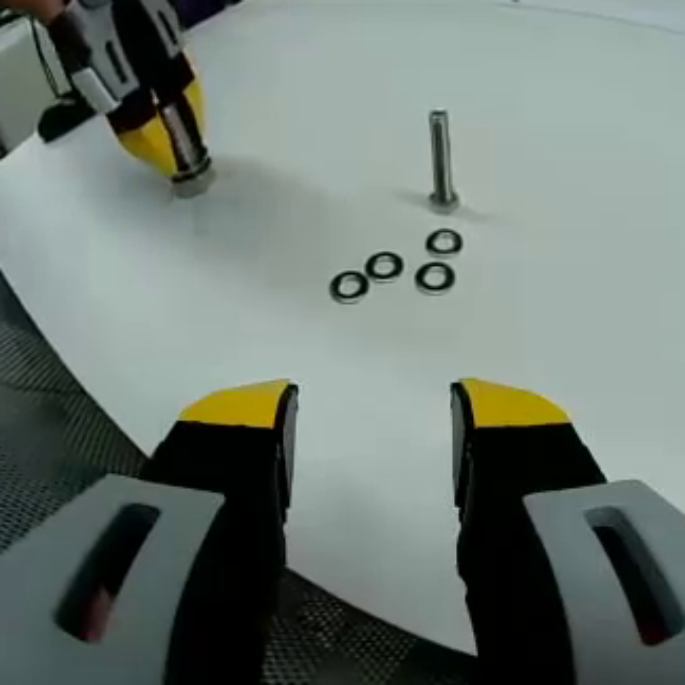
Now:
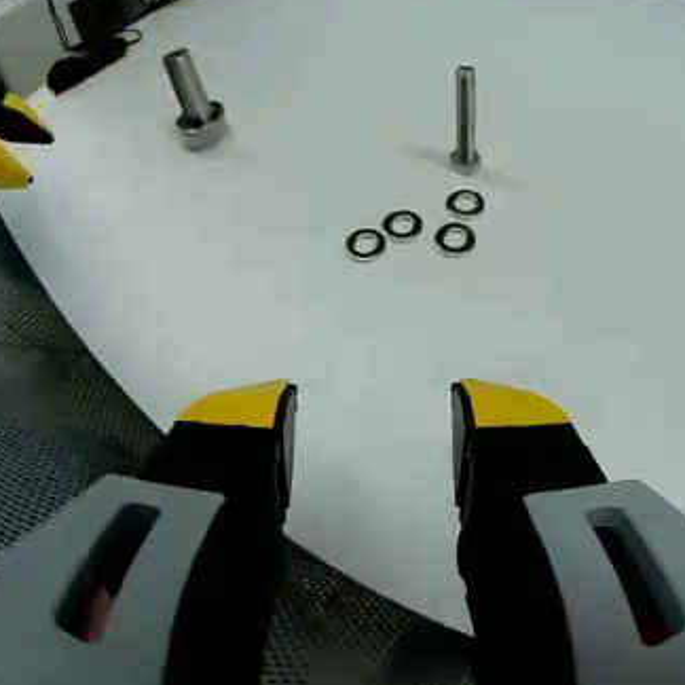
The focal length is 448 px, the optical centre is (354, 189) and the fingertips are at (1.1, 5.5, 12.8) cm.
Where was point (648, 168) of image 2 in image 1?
[624, 194]
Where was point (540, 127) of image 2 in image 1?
[516, 163]
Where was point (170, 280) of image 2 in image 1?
[162, 323]
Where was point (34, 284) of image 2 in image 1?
[29, 327]
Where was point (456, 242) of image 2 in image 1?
[437, 281]
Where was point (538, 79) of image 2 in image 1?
[513, 115]
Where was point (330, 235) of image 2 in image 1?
[315, 279]
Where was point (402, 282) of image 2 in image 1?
[386, 321]
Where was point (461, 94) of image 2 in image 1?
[436, 137]
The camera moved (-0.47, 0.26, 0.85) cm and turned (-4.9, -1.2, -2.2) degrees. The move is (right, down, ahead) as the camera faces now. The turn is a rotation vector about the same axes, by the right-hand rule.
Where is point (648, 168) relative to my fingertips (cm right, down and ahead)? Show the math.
Match in image 1: (624, 194)
Lens distortion: too large to triangulate
Estimated depth ~ 21.9 cm
Right of the camera ~ 17.0 cm
Down from the camera ~ -1.3 cm
Offset = (right, down, depth) - fingertips = (17.0, -1.3, 21.9) - (1.1, 5.5, 12.8) = (15.9, -6.8, 9.1) cm
Between the fingers? no
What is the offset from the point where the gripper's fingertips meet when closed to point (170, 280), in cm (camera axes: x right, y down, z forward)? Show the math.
Match in image 1: (162, 323)
Lens distortion: too large to triangulate
Estimated depth ~ 21.8 cm
Right of the camera ~ -9.7 cm
Down from the camera ~ 4.8 cm
Offset = (right, down, depth) - fingertips = (-9.7, 4.8, 21.8) - (1.1, 5.5, 12.8) = (-10.8, -0.7, 9.0) cm
Between the fingers? no
